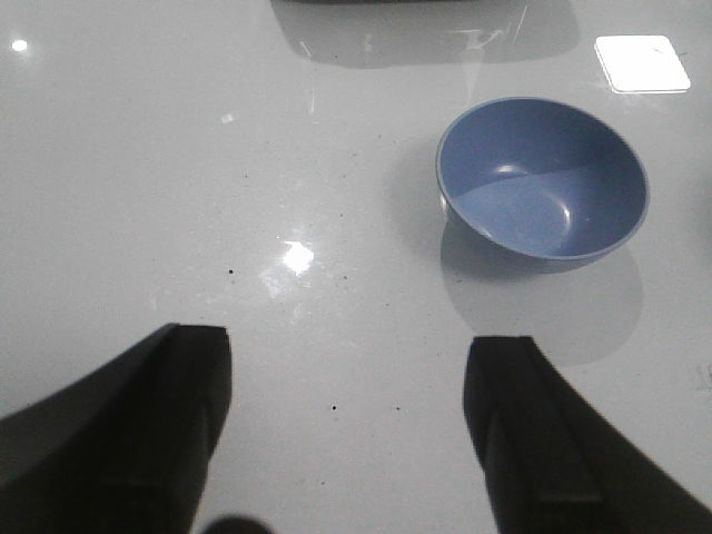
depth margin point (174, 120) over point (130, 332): 9.8 cm
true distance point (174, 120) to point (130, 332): 18.4 cm
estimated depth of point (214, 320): 35.1 cm
